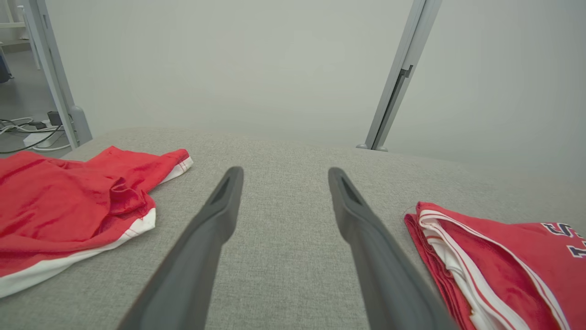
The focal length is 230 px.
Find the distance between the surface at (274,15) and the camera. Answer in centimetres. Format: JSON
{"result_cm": 56.1}
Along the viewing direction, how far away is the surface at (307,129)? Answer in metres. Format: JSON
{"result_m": 0.724}
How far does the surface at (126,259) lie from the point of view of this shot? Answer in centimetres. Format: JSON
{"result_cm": 19.0}
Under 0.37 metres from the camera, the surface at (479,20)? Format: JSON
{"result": false}
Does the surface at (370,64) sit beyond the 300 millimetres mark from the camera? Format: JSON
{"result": true}
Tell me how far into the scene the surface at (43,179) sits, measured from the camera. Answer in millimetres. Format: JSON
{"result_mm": 214}
